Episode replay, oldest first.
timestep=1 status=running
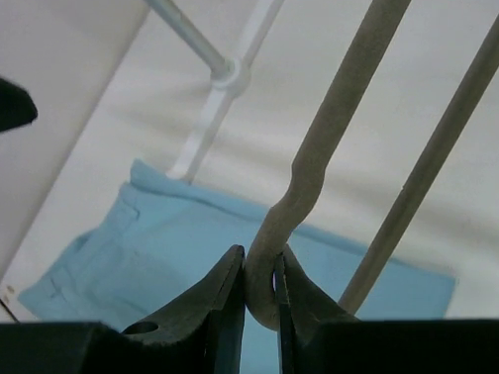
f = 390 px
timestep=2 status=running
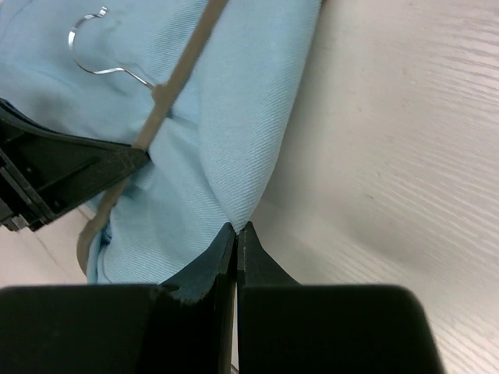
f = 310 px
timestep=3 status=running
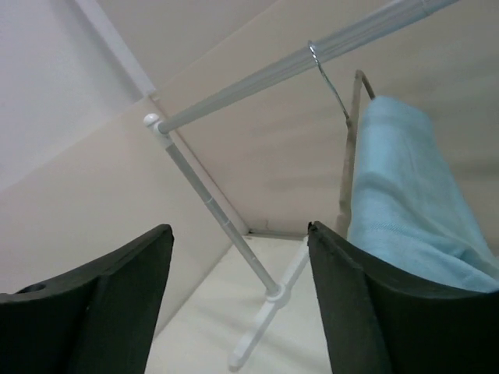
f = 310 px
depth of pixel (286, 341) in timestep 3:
0.63 meters
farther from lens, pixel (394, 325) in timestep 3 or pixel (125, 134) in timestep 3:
pixel (125, 134) in timestep 3
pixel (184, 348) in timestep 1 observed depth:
0.05 meters
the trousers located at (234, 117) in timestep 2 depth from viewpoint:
0.17 meters
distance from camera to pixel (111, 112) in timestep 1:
0.77 meters
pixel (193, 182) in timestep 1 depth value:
0.58 meters
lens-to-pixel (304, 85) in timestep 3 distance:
0.59 meters
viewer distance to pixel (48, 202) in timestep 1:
0.78 meters
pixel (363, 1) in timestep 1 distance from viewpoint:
0.54 meters
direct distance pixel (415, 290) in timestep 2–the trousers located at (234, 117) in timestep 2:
0.14 meters
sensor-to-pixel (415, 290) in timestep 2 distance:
0.18 meters
